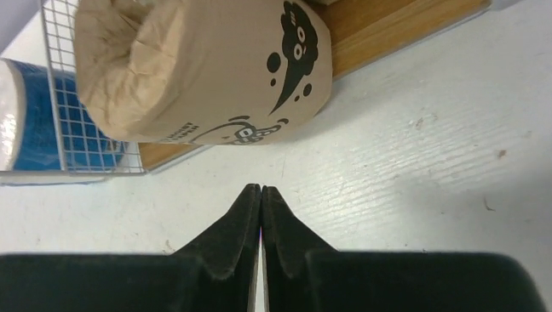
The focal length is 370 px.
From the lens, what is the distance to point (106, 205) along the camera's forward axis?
384mm

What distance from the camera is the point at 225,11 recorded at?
0.147 meters

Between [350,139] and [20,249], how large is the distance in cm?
47.6

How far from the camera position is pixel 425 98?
0.722 feet

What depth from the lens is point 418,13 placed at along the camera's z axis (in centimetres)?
21.1

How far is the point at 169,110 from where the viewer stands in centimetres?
15.3

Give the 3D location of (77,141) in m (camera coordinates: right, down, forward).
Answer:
(-0.173, -0.013, 0.315)

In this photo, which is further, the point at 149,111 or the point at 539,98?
the point at 539,98

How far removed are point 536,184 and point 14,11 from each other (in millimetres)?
589

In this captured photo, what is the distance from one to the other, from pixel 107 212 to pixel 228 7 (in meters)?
0.305

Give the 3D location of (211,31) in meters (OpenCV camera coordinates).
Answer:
(-0.025, -0.049, 0.144)

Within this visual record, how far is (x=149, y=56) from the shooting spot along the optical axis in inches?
5.47

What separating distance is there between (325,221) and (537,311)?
8.81 inches

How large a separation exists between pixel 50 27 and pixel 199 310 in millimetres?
528

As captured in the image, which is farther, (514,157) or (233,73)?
(514,157)

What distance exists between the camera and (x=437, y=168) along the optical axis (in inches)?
8.51

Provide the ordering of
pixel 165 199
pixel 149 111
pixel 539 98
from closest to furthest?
pixel 149 111 → pixel 539 98 → pixel 165 199

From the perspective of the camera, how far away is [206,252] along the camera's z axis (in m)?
0.080

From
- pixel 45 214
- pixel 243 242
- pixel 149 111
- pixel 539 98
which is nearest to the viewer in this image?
pixel 243 242

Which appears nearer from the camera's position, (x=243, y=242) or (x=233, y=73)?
(x=243, y=242)

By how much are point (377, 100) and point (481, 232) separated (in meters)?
0.096

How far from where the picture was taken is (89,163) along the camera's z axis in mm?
325

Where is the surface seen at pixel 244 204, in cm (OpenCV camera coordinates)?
(-1.0, 1.5, 11.8)
